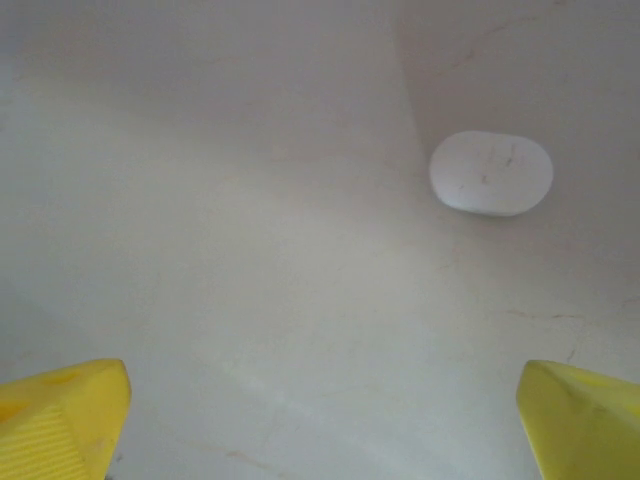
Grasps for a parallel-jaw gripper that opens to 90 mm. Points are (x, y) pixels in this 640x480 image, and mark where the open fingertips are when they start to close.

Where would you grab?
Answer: [[472, 234], [498, 122]]

